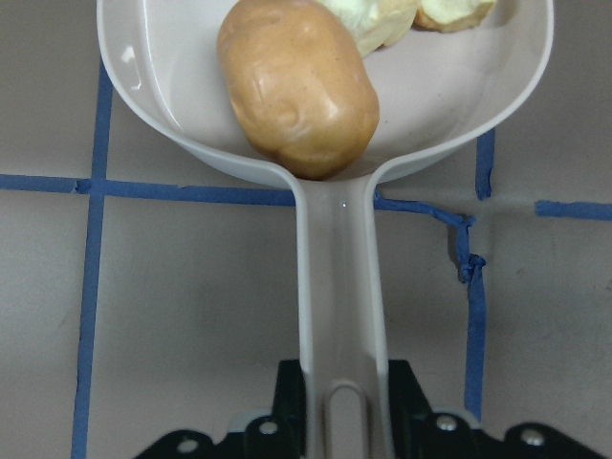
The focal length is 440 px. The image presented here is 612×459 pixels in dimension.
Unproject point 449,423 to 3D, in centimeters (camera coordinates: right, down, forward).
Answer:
(3.6, 4.8, 11.2)

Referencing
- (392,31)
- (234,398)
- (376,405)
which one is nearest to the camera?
(376,405)

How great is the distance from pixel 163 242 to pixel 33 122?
0.12 meters

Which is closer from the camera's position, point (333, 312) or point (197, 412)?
point (333, 312)

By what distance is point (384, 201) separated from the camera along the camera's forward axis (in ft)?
0.88

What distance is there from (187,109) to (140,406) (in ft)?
0.60

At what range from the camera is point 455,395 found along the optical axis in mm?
258

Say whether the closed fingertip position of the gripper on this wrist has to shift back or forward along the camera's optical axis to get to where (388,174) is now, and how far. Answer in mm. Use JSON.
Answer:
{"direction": "forward", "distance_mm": 41}

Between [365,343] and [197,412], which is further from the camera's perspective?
[197,412]

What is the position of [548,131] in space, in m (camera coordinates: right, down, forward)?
(0.141, -0.059, 0.261)

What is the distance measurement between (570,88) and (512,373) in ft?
0.56

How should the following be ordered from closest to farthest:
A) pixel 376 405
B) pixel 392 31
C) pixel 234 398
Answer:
pixel 376 405 < pixel 392 31 < pixel 234 398

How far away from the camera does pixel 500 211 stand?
0.857ft

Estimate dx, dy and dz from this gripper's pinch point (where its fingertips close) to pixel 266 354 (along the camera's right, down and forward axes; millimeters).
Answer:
(-38, 17, 110)

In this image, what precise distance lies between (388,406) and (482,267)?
146 mm

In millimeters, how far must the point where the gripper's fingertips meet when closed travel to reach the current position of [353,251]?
51

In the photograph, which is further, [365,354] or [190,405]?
[190,405]

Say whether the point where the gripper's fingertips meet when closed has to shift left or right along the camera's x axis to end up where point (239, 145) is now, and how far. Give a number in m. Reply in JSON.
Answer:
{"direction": "left", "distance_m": 0.047}

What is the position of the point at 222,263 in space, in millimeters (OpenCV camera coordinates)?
(-53, 20, 275)

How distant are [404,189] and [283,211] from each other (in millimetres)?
75

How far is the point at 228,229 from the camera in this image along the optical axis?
0.28 m

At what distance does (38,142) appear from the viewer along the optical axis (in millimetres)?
289

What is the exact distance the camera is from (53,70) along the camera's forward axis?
0.29 meters

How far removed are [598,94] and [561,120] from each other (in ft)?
0.09

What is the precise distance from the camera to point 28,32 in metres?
0.29

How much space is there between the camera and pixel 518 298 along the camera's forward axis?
0.846 ft

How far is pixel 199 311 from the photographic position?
0.28m
